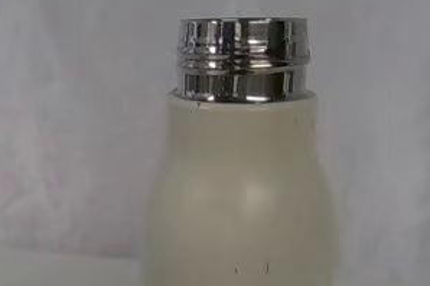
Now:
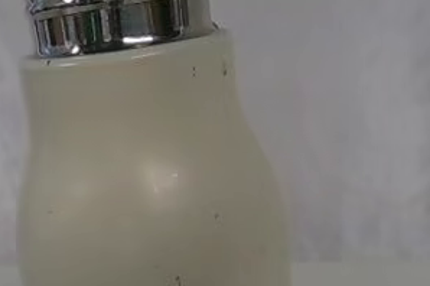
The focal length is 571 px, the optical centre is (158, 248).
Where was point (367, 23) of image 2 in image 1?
[386, 72]
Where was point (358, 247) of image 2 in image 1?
[356, 269]
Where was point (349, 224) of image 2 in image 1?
[350, 247]
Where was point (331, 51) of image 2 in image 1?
[352, 92]
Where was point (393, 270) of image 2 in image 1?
out of view
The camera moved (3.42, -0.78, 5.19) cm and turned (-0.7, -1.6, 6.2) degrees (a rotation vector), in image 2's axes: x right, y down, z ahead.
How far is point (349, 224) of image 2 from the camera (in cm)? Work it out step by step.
Same point in image 1: (350, 247)
Lens distortion: small
Corrected for the turn = (350, 247) rotated by (0.7, 1.6, -6.2) degrees = (366, 218)
Disparity in x = 366 - 349 = 17 px
Pixels from centre = 366 - 158 = 208 px
Depth = (focal length * move right - pixels from centre * move ahead) / disparity = (571 * 3.42 - 208 * 5.19) / 17 = (1952.82 - 1079.52) / 17 = 873.3 / 17 = 51.4 cm
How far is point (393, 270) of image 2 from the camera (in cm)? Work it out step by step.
Same point in image 1: out of view, so can't triangulate
Estimated depth ≈ 44.9 cm
